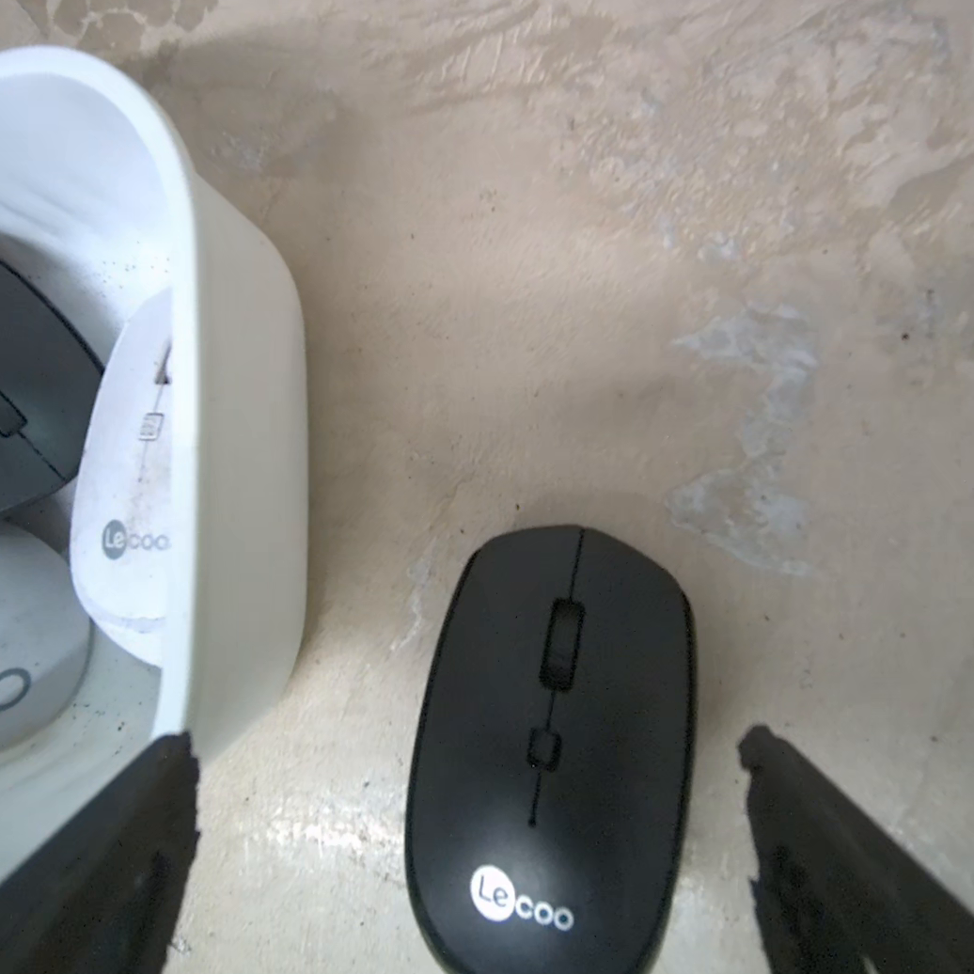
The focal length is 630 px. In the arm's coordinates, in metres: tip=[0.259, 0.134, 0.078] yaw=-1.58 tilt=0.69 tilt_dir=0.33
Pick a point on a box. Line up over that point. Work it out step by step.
Box: at (240, 405)
Going straight down, the gripper lands at: (523, 711)
Error right in the picture ≈ -0.056 m
Error up in the picture ≈ 0.059 m
Picture right, in the arm's axes = (cos(yaw), sin(yaw)) = (cos(-1.58), sin(-1.58)) = (-0.009, -1.000)
Picture up, in the arm's axes = (-sin(yaw), cos(yaw)) = (1.000, -0.009)
Move = error right × picture right + error up × picture up = -0.056 × (-0.009, -1.000) + 0.059 × (1.000, -0.009) = (0.060, 0.055) m
Target = tip + move = (0.259, 0.134) + (0.060, 0.055) = (0.319, 0.189) m
Length of the move = √(0.060² + 0.055²) = 0.081 m
Already lined up (within 0.02 m)? 0.081 ≥ 0.02, so no
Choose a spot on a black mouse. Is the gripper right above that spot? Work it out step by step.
Black mouse: at (554, 737)
Going straight down, the gripper lands at: (523, 711)
Error right in the picture ≈ 0.006 m
Error up in the picture ≈ -0.004 m
Picture right, in the arm's axes = (cos(yaw), sin(yaw)) = (cos(-1.58), sin(-1.58)) = (-0.009, -1.000)
Picture up, in the arm's axes = (-sin(yaw), cos(yaw)) = (1.000, -0.009)
Move = error right × picture right + error up × picture up = 0.006 × (-0.009, -1.000) + (-0.004) × (1.000, -0.009) = (-0.004, -0.006) m
Target = tip + move = (0.259, 0.134) + (-0.004, -0.006) = (0.255, 0.128) m
Length of the move = √((-0.004)² + (-0.006)²) = 0.007 m
Lined up (within 0.02 m)? 0.007 < 0.02, so yes
